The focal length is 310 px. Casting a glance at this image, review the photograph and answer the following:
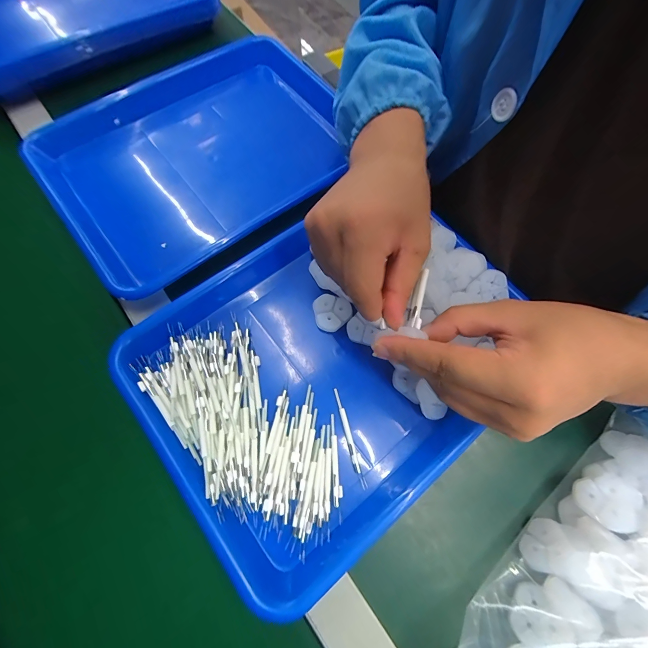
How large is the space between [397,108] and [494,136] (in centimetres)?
8.0

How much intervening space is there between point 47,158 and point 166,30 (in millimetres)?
236

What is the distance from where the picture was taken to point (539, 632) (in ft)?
0.717

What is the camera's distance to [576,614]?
21.8 cm

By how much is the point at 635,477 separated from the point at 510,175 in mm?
259

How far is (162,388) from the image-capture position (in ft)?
0.844

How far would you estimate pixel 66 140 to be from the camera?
34.7 centimetres

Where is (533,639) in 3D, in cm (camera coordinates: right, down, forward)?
(14.7, 22.2, 21.8)

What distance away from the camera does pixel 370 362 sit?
289mm

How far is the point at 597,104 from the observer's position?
0.183 m

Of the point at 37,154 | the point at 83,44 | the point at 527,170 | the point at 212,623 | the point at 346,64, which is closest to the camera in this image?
the point at 527,170

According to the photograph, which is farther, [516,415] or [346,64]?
[346,64]

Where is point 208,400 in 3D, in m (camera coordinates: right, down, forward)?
(-0.095, 0.063, 0.255)

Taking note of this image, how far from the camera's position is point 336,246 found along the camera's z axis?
0.664ft

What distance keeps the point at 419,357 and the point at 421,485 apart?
0.357 ft

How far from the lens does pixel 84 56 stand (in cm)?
37.6

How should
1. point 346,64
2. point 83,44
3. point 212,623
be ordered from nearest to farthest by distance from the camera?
point 346,64 < point 83,44 < point 212,623

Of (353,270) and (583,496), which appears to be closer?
(353,270)

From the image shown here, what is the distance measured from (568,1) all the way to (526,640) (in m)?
0.396

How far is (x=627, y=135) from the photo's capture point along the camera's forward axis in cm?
18.0

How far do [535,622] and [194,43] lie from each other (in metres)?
0.749

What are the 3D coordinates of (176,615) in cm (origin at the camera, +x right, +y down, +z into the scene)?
(-30.1, 59.3, 63.1)

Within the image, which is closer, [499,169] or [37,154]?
[499,169]
